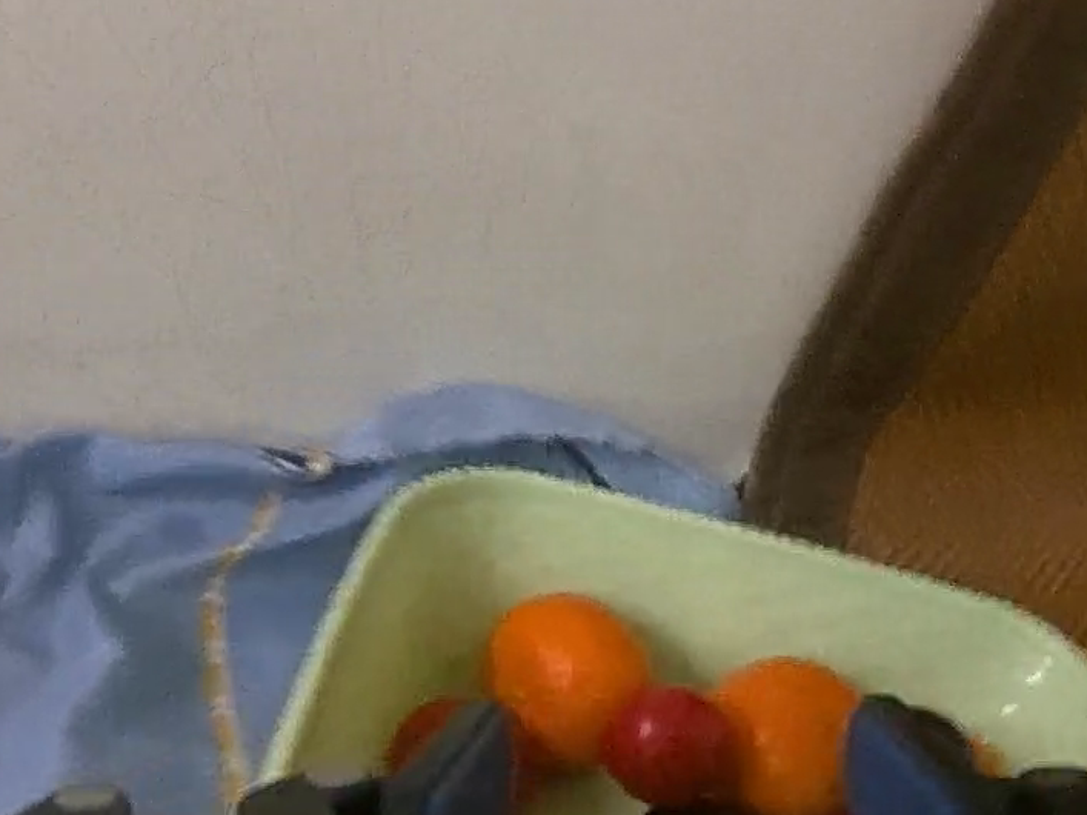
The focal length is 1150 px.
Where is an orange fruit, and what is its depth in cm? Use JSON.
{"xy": [569, 660], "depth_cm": 23.3}
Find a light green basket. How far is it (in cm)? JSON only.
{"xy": [457, 549], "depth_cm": 24.5}
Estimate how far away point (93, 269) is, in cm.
23.6
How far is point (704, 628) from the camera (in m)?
0.265
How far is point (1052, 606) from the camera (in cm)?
36.4
